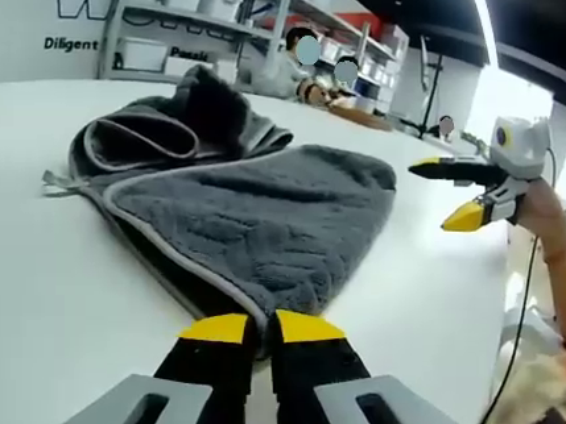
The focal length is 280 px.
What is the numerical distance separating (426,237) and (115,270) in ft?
0.984

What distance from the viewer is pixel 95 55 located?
1.776 m

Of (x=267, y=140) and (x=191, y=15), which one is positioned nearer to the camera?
(x=267, y=140)

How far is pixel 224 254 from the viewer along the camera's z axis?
0.149 meters

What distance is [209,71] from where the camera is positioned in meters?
0.278

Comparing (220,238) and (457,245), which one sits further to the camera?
(457,245)

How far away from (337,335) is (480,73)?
20.657ft

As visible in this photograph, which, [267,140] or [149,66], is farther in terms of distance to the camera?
[149,66]

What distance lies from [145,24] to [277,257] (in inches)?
110.10

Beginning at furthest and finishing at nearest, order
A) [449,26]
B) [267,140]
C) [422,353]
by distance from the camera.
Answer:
[449,26] → [267,140] → [422,353]

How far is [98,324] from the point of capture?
0.330 ft

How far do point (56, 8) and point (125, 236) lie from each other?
2.678m

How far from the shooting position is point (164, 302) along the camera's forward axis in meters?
0.128

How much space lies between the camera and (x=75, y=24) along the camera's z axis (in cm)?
148.3

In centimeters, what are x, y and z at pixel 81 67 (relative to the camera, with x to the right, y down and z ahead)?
(-176.0, -124.5, 173.8)

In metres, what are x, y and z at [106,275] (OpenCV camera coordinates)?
(-0.094, 0.037, 0.127)

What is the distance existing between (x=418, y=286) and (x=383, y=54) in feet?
15.771

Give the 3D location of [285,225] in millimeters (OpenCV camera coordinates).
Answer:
(2, 9, 190)

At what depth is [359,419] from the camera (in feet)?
0.167

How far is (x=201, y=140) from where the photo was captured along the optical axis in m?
0.285

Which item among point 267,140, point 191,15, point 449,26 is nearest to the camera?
point 267,140

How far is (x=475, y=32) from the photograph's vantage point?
3187mm

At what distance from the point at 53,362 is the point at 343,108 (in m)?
1.490
